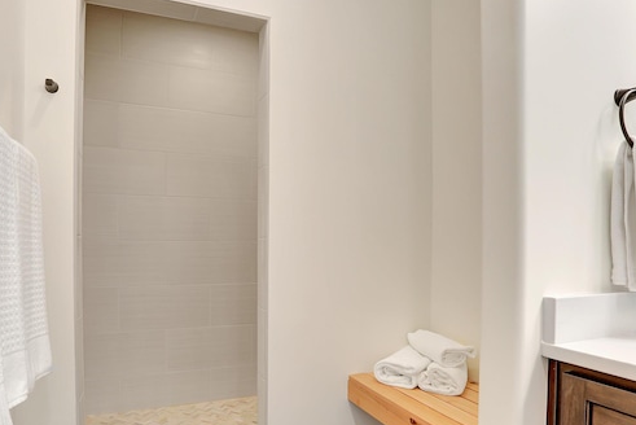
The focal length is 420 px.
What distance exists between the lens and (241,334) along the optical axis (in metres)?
2.90

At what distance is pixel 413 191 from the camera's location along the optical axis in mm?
2091

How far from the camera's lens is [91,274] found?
8.25ft

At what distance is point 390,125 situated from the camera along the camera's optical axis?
205 centimetres

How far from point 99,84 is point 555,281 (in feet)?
8.61

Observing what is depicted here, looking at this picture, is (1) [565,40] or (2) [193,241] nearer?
(1) [565,40]

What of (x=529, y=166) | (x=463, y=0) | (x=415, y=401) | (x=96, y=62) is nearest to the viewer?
(x=529, y=166)

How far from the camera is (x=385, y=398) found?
1.67 metres

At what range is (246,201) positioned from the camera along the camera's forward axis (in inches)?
116

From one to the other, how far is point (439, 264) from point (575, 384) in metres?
1.07

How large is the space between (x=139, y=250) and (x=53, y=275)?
120cm

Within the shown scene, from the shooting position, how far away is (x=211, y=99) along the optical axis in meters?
2.88

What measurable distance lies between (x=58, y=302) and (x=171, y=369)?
1442 millimetres

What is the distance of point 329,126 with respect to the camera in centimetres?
191

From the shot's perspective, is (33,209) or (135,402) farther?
(135,402)

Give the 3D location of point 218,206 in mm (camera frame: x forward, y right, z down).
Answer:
(2853, -686, -38)

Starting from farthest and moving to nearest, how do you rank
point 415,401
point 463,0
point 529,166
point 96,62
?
point 96,62 → point 463,0 → point 415,401 → point 529,166

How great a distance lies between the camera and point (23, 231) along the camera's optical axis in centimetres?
111

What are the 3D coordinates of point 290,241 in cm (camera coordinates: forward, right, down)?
(181, -12, 13)

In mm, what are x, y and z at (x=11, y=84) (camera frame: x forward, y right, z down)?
(1320, -987, -409)

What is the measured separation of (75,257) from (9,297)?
61cm

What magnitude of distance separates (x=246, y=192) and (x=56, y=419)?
5.94 ft

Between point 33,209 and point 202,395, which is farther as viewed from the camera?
point 202,395
